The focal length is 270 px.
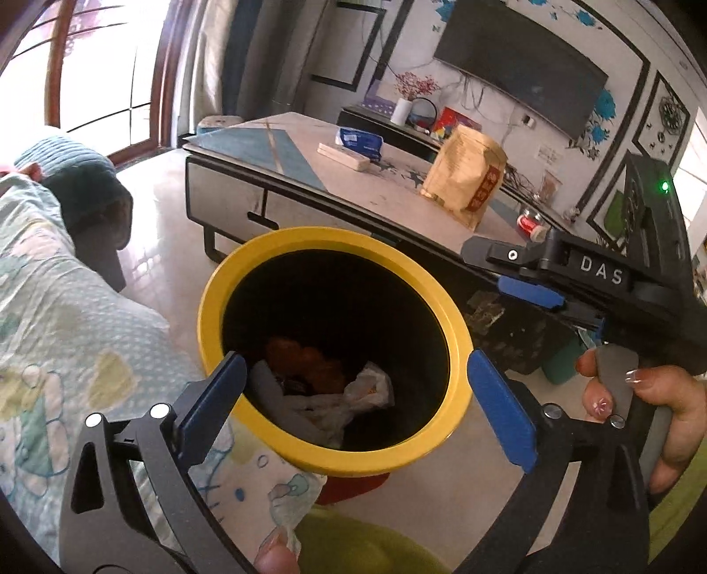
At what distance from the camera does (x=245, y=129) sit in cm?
78.3

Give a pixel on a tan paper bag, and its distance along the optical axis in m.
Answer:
(463, 177), 0.637 m

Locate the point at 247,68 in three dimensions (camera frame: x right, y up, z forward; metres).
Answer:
(-0.757, 1.518, 1.387)

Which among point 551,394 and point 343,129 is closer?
point 343,129

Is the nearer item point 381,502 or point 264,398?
point 264,398

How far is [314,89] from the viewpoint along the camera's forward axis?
186.6cm

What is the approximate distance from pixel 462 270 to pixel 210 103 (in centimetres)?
178.4

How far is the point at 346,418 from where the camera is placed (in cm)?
37.5

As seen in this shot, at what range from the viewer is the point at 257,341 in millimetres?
354

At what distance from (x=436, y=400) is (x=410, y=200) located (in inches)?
22.63

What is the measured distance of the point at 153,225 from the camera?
949 mm

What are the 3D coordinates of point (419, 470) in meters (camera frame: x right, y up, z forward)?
(0.180, -0.513, 0.596)

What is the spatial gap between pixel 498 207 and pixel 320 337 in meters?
0.98

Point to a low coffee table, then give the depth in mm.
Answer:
(353, 177), 703 mm

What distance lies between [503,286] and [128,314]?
283 mm

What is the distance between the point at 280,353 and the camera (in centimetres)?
38.9

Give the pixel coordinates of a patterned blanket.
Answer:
(66, 309)

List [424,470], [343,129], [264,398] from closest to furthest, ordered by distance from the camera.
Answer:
[264,398] → [424,470] → [343,129]

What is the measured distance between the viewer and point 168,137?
1402mm

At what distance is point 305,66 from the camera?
1565mm
